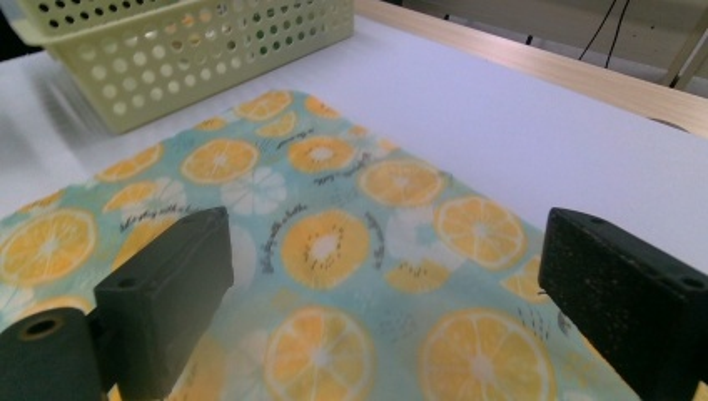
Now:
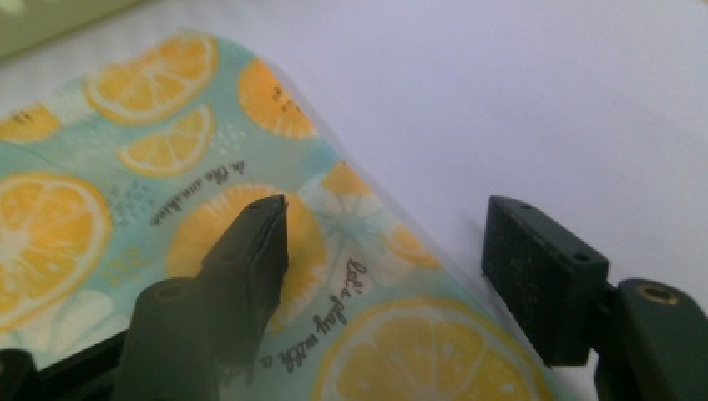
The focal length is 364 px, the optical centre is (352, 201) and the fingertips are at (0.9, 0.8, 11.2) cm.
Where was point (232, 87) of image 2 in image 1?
[303, 104]
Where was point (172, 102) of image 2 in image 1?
[275, 112]
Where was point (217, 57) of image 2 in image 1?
[292, 97]
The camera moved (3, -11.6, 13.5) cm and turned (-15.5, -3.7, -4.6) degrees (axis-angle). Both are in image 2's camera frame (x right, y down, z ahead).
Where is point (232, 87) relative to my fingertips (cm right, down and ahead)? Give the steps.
Match in image 1: (303, 104)
Lens distortion: small
Corrected for the turn = (303, 104) rotated by (15.5, 3.7, 4.6) degrees = (336, -15)
Shift in x = 336 - 232 = 104 px
Pixels from centre = 336 - 352 = -16 px
Depth = (focal length * move right - pixels from centre * move ahead) / shift = (364 * 3 - (-16) * 13.5) / 104 = (1092 - (-216)) / 104 = 1308 / 104 = 12.6 cm
Right of the camera = (x - centre x) * depth / focal length = (232 - 352) * 12.6 / 364 = -4.2 cm
Down from the camera = (y - centre y) * depth / focal length = (87 - 201) * 12.6 / 364 = -3.9 cm
From the fingertips = (right, down, depth) - fingertips = (-4.2, -3.9, 12.6) - (0.9, 0.8, 11.2) = (-5.1, -4.7, 1.4) cm
Between the fingers? no
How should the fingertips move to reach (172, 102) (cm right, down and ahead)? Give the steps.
Match in image 1: (275, 112)
Lens distortion: small
Corrected for the turn = (275, 112) rotated by (15.5, 3.7, 4.6) degrees = (304, -7)
Shift in x = 304 - 172 = 132 px
Pixels from centre = 304 - 352 = -48 px
Depth = (focal length * move right - pixels from centre * move ahead) / shift = (364 * 3 - (-48) * 13.5) / 132 = (1092 - (-648)) / 132 = 1740 / 132 = 13.2 cm
Right of the camera = (x - centre x) * depth / focal length = (172 - 352) * 13.2 / 364 = -6.5 cm
Down from the camera = (y - centre y) * depth / focal length = (102 - 201) * 13.2 / 364 = -3.6 cm
From the fingertips = (right, down, depth) - fingertips = (-6.5, -3.6, 13.2) - (0.9, 0.8, 11.2) = (-7.4, -4.4, 2.0) cm
Between the fingers? no
